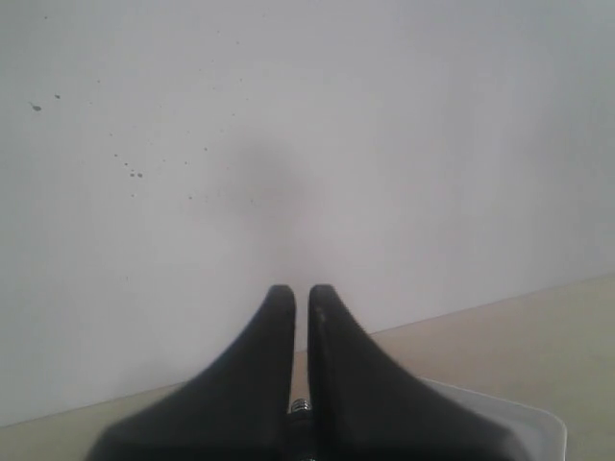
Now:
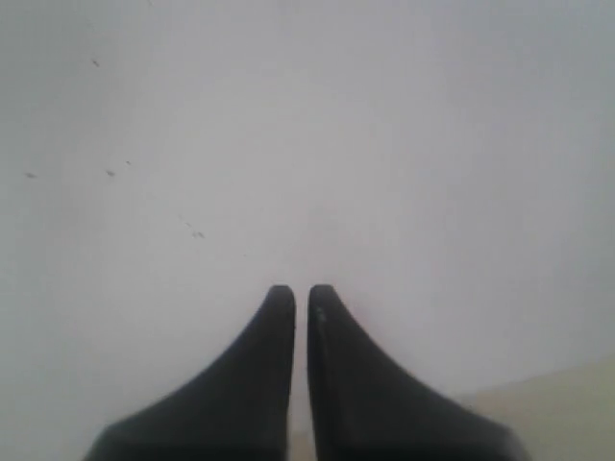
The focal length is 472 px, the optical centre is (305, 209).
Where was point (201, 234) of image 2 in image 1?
[151, 180]
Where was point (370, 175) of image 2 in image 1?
[330, 118]
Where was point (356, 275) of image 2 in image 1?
[315, 221]
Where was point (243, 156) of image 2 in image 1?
[195, 95]
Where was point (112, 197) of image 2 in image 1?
[50, 138]
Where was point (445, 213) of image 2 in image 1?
[404, 159]
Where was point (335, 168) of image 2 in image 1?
[294, 111]
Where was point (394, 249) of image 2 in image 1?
[353, 195]
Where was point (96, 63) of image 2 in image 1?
out of view
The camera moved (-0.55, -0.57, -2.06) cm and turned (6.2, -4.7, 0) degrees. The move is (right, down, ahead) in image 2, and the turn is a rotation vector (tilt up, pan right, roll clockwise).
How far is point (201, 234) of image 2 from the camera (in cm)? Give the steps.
Same point in image 1: (151, 180)
Lens distortion: small
Without the rotation = (151, 180) rotated by (-6.2, 4.7, 0) degrees = (193, 231)
Disparity in x = 193 - 201 = -8 px, too small to triangulate
Estimated depth ≈ 65.7 cm
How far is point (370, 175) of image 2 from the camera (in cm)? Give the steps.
Same point in image 1: (330, 118)
Lens distortion: small
Without the rotation = (330, 118) rotated by (-6.2, 4.7, 0) degrees = (368, 170)
Disparity in y = 170 - 175 = -5 px, too small to triangulate
Estimated depth ≈ 70.1 cm
